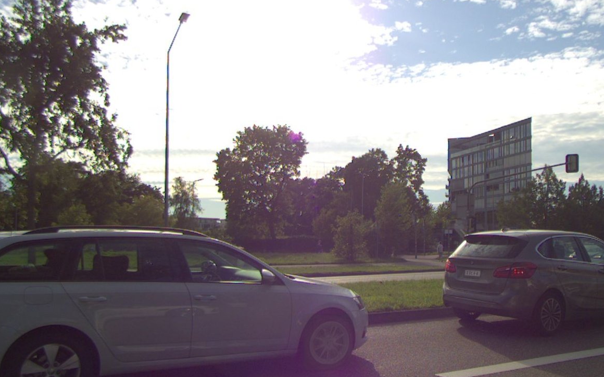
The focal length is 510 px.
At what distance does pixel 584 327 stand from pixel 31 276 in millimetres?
7689

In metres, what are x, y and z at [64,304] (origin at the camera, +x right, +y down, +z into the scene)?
(-1.95, 0.93, 4.24)

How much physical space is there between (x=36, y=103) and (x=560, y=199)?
7556 cm

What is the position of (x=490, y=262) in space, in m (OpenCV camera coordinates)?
(2.84, 1.08, 7.59)

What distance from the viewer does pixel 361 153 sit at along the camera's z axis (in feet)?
260

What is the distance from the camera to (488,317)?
28.3ft

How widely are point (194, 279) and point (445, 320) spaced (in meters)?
5.01

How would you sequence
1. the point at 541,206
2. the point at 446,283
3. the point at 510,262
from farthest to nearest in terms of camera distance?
the point at 541,206 → the point at 446,283 → the point at 510,262

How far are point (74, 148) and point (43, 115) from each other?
5.38 ft

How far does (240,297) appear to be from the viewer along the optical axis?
5.00m

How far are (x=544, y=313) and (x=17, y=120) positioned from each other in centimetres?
2123

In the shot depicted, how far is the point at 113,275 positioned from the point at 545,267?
592 cm

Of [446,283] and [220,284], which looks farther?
[446,283]

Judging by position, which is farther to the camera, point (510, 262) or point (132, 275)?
point (510, 262)

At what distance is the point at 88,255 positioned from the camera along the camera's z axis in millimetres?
4992

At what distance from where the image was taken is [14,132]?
1955 centimetres

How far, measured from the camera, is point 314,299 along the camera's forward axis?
5413 mm

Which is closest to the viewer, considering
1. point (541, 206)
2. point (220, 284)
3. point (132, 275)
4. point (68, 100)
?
point (132, 275)

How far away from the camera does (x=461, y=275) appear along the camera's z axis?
806 cm

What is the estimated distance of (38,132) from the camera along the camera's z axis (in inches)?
867

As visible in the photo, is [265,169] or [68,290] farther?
[265,169]

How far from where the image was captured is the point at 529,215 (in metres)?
76.5

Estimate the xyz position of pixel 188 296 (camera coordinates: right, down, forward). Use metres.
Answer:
(-1.06, 0.97, 4.78)
